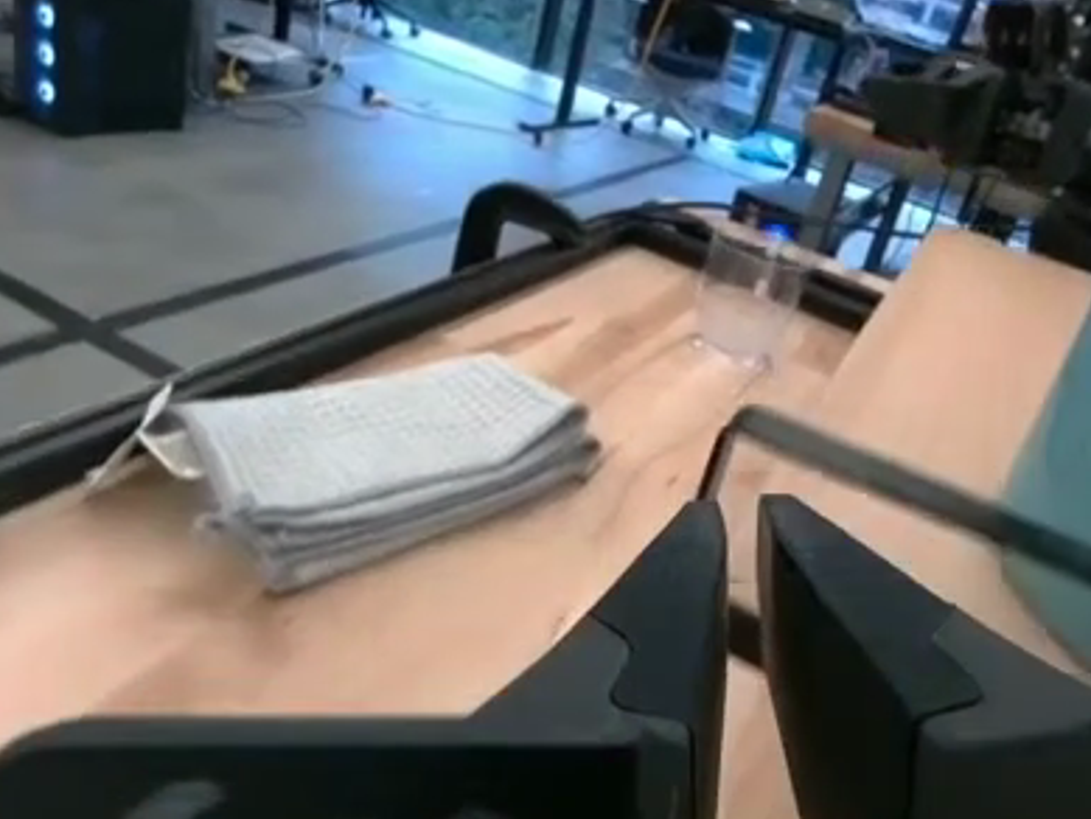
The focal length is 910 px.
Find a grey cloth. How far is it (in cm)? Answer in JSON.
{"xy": [357, 466], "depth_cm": 38.2}
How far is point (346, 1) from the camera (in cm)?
485.4
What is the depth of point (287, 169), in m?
3.30
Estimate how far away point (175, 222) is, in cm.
267.5
